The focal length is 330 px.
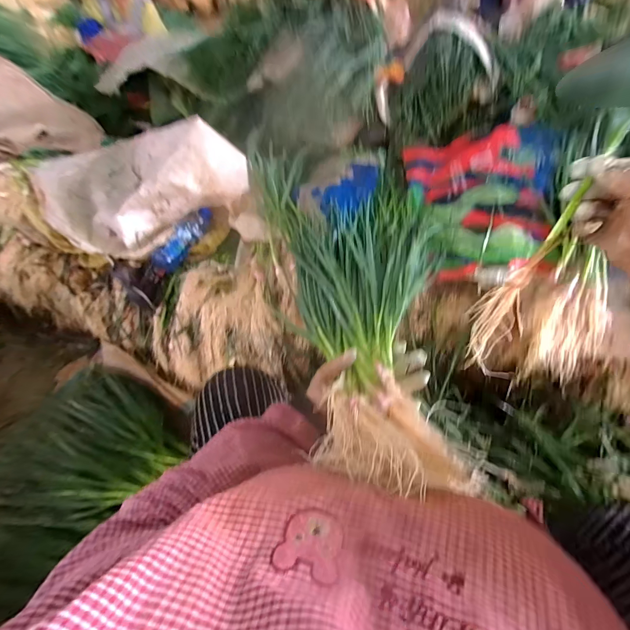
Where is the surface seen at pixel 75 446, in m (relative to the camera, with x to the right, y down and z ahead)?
(-0.619, 0.341, 0.847)

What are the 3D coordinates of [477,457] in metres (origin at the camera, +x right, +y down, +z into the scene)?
(0.330, 0.289, 0.663)

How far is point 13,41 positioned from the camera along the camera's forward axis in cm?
111.8

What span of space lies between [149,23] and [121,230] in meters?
1.96

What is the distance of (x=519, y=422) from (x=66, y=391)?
132.8 cm

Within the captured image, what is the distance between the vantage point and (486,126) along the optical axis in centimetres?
94.9

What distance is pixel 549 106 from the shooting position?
880 mm

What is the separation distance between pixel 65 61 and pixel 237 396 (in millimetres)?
1563

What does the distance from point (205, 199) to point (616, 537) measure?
3.580 feet

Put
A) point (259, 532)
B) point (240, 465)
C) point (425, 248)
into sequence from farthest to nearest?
1. point (425, 248)
2. point (240, 465)
3. point (259, 532)

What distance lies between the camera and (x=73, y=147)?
1143mm

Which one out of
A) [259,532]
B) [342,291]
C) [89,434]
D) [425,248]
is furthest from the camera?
[89,434]

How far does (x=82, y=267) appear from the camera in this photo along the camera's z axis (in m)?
1.05

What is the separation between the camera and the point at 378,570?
0.23 meters

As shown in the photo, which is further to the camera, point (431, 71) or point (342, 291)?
point (431, 71)

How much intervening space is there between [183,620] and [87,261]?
1.09 m

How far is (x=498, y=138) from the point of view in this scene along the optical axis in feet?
2.76

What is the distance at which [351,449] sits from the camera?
0.33 metres

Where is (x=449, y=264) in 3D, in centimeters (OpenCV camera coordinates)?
(26.6, -9.9, 64.8)

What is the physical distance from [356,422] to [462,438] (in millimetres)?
445

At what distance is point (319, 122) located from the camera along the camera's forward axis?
3.314 feet

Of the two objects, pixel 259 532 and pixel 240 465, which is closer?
pixel 259 532
